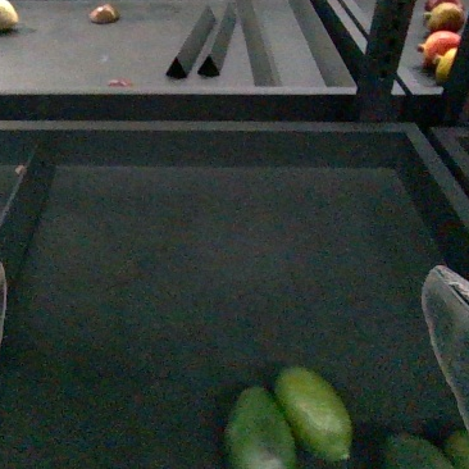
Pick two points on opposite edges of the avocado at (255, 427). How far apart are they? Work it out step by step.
Actual size ≈ 5.6 cm
Endpoints: (226, 427), (288, 427)
Size in pixels = 288 - 226 = 62 px
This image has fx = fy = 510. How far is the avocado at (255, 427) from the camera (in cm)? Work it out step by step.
Distance from the camera = focal length · actual size / size in pixels = 510 · 5.6 / 62 = 46.1 cm
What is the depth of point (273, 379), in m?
0.529
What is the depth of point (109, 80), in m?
1.084
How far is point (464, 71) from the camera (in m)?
0.774
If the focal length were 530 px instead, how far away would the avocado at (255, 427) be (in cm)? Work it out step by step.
Distance from the camera = focal length · actual size / size in pixels = 530 · 5.6 / 62 = 47.9 cm
